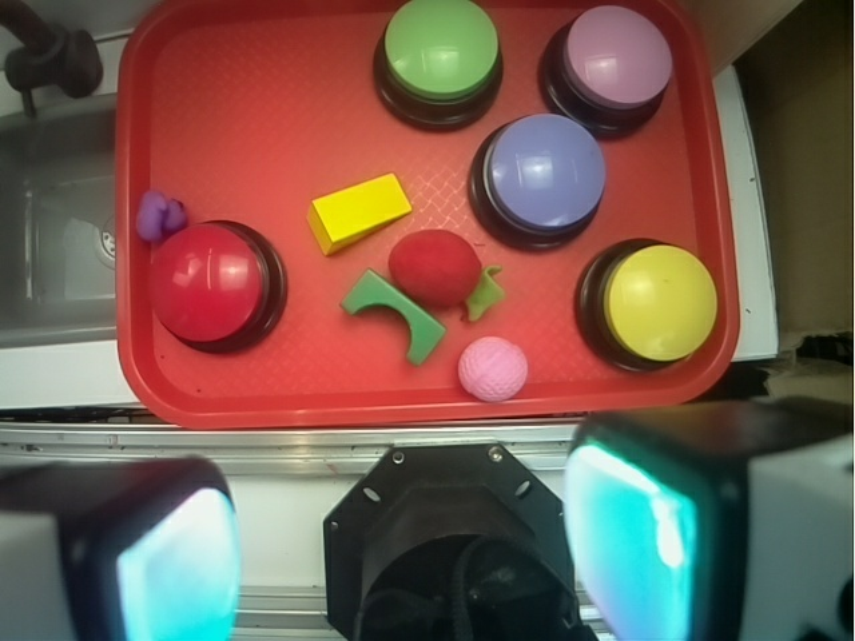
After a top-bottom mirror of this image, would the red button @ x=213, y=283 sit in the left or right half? left
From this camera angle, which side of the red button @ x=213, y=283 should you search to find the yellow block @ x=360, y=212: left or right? right
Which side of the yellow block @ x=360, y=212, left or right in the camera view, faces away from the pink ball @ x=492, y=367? left
